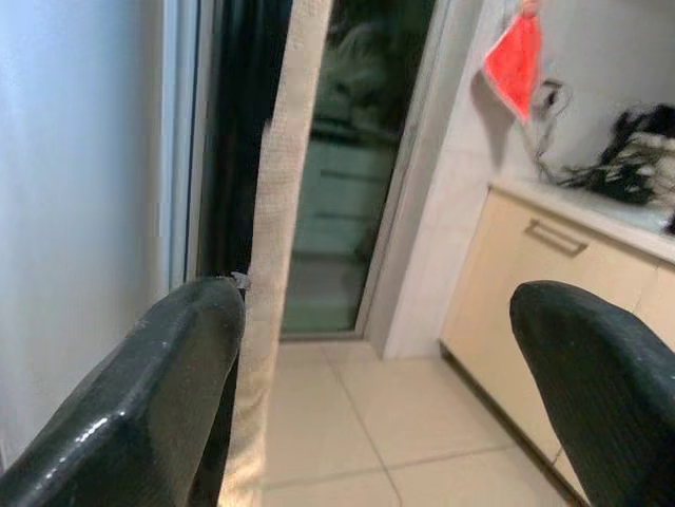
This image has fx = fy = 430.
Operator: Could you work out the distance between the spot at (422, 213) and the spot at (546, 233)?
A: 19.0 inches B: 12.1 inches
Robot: B
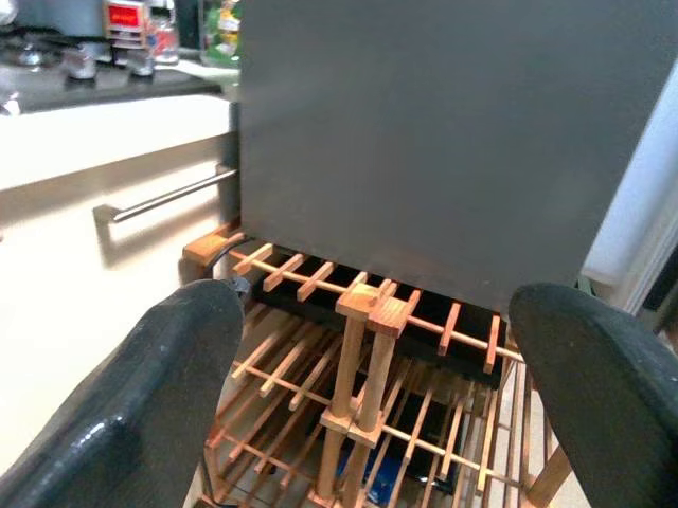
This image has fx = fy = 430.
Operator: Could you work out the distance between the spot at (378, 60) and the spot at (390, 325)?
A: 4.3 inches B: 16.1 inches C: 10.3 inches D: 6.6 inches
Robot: C
